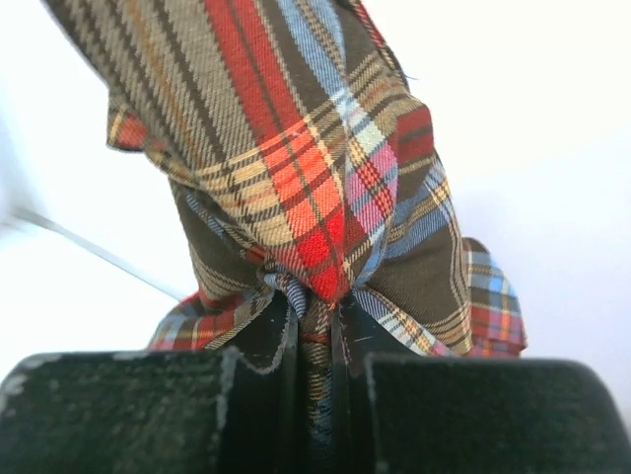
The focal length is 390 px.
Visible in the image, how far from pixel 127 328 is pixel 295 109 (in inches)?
29.33

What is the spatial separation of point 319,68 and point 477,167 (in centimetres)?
37.4

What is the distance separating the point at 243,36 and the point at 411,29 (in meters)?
0.353

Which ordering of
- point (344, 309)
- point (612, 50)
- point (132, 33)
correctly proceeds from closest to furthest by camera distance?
1. point (132, 33)
2. point (344, 309)
3. point (612, 50)

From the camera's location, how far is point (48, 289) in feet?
2.439

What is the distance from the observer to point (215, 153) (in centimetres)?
8.6

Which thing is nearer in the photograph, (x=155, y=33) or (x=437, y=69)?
(x=155, y=33)

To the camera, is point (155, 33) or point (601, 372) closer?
point (601, 372)

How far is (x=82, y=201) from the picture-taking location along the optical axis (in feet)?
2.456

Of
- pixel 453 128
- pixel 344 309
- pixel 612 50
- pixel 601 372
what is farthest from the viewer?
pixel 453 128

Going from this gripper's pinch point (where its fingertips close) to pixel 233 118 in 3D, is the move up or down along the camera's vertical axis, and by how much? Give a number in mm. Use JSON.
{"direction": "up", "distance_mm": 42}

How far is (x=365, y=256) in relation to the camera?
0.355ft

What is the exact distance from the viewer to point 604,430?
0.030 m

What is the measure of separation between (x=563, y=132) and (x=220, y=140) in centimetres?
39.7

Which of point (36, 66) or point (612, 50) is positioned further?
point (36, 66)

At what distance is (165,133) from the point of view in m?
0.084

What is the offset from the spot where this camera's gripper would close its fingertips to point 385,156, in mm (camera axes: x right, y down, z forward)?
(20, -39, -40)

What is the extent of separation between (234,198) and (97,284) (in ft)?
2.675

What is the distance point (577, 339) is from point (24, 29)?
87.8cm

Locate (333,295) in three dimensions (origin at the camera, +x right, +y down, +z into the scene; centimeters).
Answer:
(0.4, 1.6, 10.0)

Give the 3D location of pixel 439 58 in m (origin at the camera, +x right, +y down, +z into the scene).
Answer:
(0.122, -0.175, 0.384)

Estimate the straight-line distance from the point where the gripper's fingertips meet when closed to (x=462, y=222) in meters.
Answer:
0.359

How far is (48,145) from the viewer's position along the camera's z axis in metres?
0.696

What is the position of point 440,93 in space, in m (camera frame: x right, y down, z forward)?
(0.127, -0.146, 0.399)

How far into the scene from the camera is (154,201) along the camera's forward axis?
0.662 m

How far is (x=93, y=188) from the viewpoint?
0.710 m

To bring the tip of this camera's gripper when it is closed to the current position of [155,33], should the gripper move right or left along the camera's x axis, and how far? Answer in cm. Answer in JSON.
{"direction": "left", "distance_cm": 3.2}
